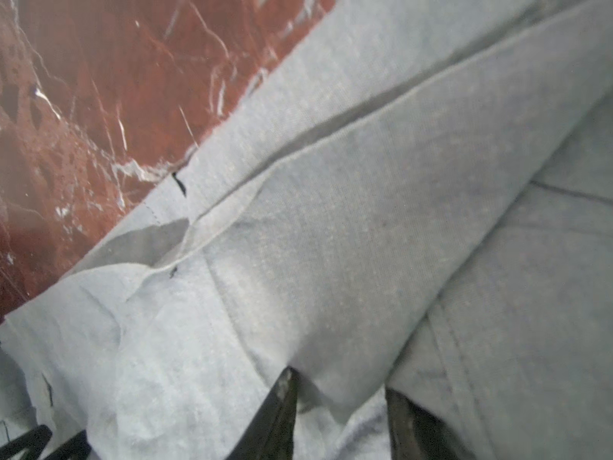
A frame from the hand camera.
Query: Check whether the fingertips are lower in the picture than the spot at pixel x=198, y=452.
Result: No.
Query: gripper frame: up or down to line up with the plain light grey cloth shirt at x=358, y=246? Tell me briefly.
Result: It's up.
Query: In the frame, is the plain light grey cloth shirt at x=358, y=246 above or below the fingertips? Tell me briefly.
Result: In the frame, the plain light grey cloth shirt at x=358, y=246 is above the fingertips.
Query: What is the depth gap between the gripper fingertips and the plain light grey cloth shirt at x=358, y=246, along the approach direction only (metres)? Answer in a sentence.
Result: Ignoring sideways offset, the plain light grey cloth shirt at x=358, y=246 is ahead of the fingertips along the approach axis by 0.015 m.
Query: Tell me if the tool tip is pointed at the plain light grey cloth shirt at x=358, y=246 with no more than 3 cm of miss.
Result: no
